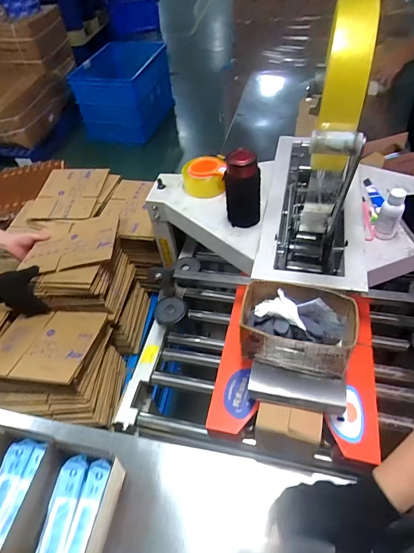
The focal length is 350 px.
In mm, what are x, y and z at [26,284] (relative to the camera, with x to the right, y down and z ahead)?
(-484, 21, 947)

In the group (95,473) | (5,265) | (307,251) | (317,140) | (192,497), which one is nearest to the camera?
(317,140)

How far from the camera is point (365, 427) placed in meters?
0.65

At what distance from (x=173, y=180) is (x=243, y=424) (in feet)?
2.15

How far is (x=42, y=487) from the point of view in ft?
1.89

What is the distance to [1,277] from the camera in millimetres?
915

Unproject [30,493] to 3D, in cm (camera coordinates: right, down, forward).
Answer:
(-28.2, 34.6, 56.6)

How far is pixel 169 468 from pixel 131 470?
0.233 feet

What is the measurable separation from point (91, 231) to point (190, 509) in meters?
0.78

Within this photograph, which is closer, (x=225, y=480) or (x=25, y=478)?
(x=25, y=478)

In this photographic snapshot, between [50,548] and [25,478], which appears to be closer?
[50,548]

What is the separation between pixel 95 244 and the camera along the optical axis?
1.03m

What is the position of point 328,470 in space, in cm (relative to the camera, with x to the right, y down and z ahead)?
(23.4, 37.1, 67.8)

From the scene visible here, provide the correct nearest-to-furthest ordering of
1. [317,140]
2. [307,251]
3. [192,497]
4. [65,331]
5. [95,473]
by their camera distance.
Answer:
[317,140] < [95,473] < [192,497] < [307,251] < [65,331]

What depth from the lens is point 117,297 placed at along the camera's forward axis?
1041 millimetres

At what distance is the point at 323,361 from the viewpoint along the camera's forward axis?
602 millimetres

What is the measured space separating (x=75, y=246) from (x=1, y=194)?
117.2cm

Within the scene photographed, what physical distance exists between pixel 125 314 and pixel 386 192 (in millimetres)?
803

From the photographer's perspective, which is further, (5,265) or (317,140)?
(5,265)

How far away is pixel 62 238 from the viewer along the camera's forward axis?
1086mm

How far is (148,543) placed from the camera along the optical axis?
1.980 feet

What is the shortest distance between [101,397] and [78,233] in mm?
494

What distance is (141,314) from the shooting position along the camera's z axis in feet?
3.90
